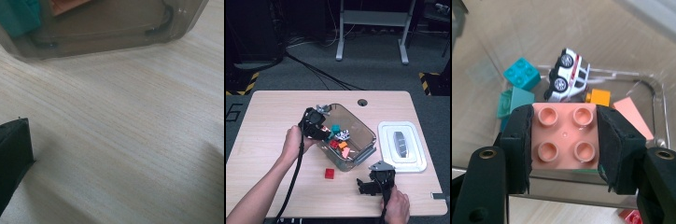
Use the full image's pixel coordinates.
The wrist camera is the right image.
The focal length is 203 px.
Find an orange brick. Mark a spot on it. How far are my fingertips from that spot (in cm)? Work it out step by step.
Where the fingertips would meet: pixel (563, 125), depth ≈ 11.4 cm
Orange brick: pixel (600, 98), depth ≈ 21.1 cm
Ahead = object depth − fingertip depth = 21.1 − 11.4 = 9.7 cm
Right of the fingertips ≈ 4.7 cm
Down from the fingertips ≈ -2.2 cm
Total distance = √(ahead² + right² + down²) = √(9.7² + 4.7² + (-2.2)²) = 11.0 cm
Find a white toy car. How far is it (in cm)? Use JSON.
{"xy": [570, 76], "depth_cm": 21.0}
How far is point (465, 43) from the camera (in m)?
0.16
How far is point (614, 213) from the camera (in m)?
0.21
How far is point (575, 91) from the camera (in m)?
0.21
